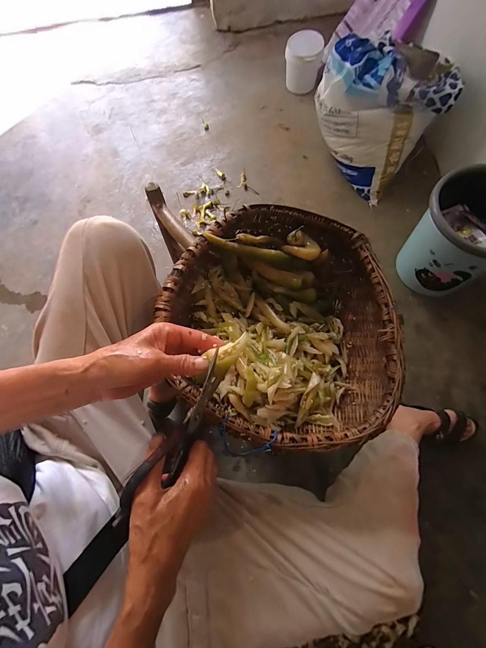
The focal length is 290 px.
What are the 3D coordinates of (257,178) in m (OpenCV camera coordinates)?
(0.053, -0.544, 1.068)

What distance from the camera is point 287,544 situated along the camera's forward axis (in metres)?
0.383

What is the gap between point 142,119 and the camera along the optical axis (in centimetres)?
113.9

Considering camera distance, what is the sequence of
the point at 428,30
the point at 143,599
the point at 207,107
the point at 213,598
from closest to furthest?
1. the point at 143,599
2. the point at 213,598
3. the point at 428,30
4. the point at 207,107

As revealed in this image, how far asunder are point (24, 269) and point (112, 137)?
1.978 ft

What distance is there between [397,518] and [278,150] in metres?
1.161

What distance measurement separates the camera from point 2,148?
42.03 inches

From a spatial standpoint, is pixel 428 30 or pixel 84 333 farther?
pixel 428 30

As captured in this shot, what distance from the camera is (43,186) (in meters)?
1.017

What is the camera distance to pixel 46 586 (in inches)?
9.72

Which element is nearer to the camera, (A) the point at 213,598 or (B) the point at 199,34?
(A) the point at 213,598

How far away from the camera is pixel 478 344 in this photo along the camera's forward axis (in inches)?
31.26

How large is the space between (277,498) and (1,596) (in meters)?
0.324

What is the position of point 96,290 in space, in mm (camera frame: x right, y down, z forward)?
(-191, -43, 374)

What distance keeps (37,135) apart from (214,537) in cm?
144.4

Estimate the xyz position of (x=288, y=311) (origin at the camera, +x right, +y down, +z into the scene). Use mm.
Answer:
(83, -23, 515)

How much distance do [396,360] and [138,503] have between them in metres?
0.356

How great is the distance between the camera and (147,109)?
3.767 feet

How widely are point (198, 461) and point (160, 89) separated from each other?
1446 millimetres

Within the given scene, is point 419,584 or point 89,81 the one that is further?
point 89,81

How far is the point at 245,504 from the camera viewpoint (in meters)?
0.404

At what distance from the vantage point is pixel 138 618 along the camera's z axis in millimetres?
242

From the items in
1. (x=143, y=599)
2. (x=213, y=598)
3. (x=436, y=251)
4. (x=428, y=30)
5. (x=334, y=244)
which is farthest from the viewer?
(x=428, y=30)
